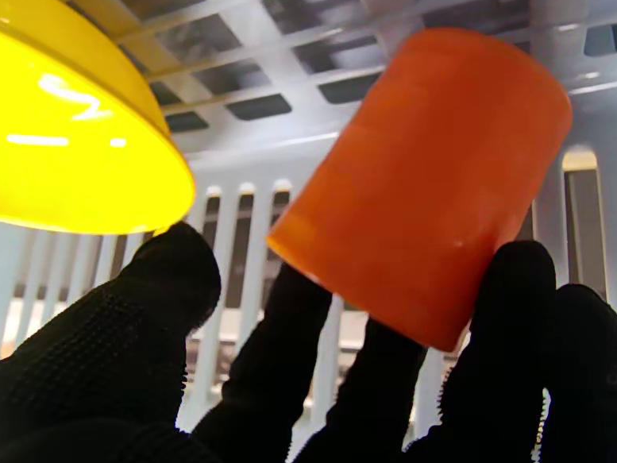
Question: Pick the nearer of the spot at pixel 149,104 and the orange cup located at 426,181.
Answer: the orange cup located at 426,181

